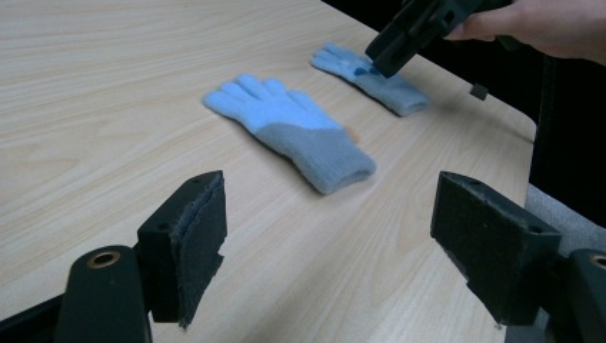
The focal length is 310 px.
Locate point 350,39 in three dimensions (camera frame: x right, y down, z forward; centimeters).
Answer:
(6.5, -18.2, 42.5)

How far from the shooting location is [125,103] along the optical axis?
0.21 metres

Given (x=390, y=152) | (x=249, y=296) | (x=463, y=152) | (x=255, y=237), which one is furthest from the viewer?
(x=463, y=152)

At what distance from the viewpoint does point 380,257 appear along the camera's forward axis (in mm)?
181

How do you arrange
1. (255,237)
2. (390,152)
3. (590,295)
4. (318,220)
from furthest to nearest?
(390,152) > (318,220) > (255,237) > (590,295)

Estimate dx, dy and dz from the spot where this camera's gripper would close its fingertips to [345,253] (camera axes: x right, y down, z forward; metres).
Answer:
(0.014, 0.039, 0.062)

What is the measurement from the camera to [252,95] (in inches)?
9.78

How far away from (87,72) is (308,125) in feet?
0.53

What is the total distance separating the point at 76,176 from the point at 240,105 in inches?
4.46

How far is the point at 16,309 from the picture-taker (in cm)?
11.4

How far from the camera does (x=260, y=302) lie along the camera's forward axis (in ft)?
0.47

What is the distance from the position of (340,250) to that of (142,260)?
0.13 meters

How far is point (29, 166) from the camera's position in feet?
0.51

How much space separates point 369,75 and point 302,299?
250 mm

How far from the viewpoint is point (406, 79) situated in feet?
1.26

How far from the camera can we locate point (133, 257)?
64 mm

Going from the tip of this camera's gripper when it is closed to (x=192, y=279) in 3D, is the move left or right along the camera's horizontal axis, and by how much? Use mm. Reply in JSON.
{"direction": "left", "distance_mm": 36}

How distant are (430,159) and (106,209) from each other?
0.24m

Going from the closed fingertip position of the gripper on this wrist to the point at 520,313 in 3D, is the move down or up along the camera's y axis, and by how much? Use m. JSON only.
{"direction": "down", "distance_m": 0.026}

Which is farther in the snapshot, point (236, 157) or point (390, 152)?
point (390, 152)

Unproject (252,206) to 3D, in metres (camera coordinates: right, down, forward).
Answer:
(-0.030, 0.020, 0.181)

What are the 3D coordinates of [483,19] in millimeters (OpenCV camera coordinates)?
(159, -135, 271)

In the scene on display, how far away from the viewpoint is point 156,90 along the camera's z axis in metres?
0.23

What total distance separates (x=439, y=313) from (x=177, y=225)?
0.15 metres

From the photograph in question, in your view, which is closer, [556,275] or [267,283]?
[556,275]

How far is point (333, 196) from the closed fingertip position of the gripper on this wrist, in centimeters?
9.3

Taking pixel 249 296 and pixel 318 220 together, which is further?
pixel 318 220
